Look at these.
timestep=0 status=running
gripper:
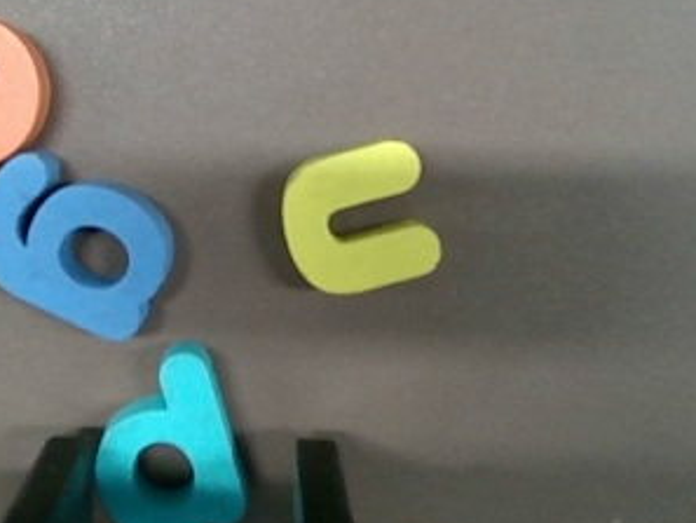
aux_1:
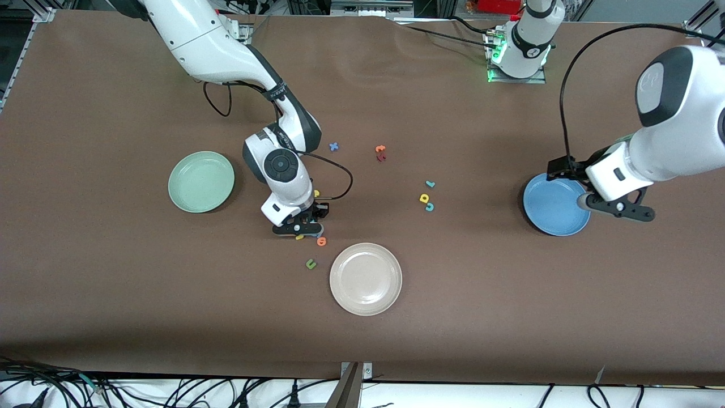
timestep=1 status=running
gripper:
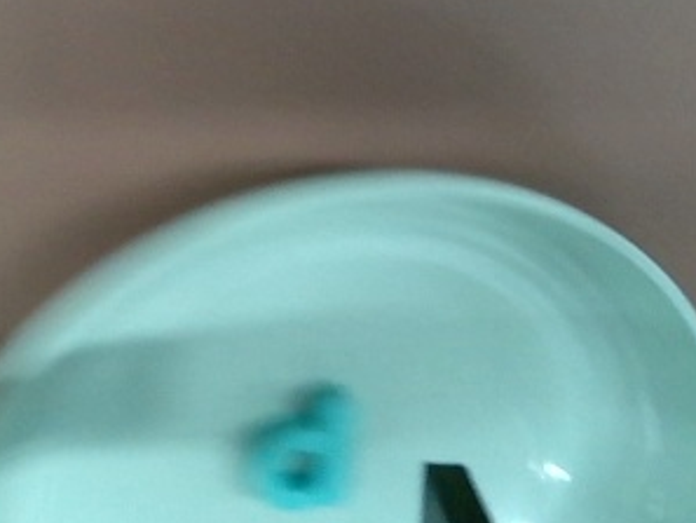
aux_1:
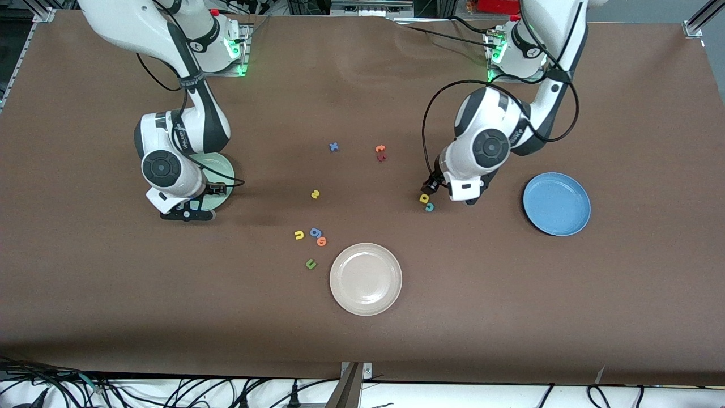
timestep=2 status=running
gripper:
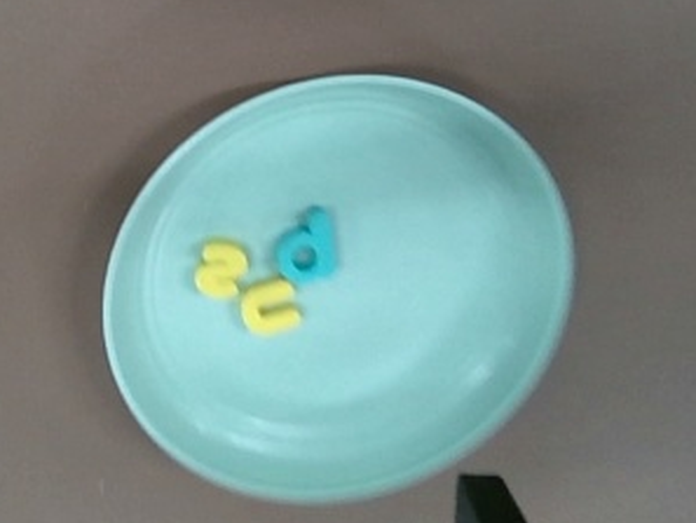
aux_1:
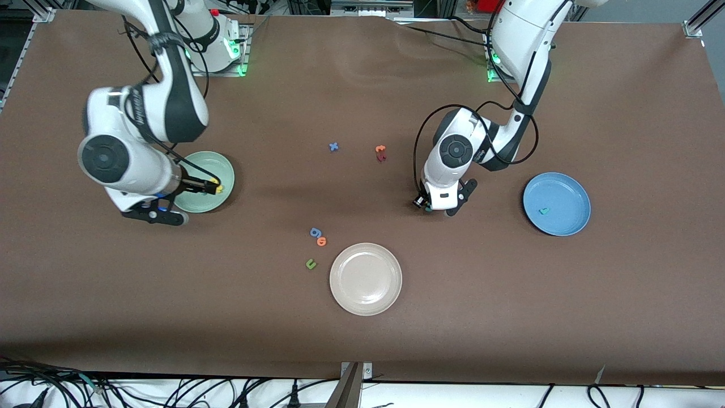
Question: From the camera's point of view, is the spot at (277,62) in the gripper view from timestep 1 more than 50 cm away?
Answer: No.

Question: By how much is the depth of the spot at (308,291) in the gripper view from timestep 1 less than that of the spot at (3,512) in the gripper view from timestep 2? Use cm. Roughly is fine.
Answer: 21 cm.

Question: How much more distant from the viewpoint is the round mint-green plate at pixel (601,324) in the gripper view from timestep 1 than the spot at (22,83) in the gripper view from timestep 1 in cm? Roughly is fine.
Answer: 5 cm.

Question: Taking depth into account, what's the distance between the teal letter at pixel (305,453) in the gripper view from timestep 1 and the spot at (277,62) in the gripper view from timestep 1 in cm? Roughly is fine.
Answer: 10 cm.

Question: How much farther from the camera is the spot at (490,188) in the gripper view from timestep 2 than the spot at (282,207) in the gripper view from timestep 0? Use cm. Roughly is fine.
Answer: 24 cm.

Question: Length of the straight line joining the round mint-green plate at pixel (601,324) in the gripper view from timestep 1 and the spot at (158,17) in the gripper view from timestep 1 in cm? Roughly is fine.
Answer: 13 cm.

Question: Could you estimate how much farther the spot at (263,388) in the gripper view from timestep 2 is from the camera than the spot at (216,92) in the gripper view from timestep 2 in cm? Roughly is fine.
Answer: 6 cm.

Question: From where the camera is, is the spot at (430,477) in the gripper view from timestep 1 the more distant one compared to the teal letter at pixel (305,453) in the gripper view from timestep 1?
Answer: No.

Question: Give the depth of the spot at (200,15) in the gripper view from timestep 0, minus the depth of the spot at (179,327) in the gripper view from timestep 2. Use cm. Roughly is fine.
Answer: -24 cm.

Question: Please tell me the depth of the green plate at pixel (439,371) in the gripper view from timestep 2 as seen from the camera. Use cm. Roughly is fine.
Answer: 43 cm.

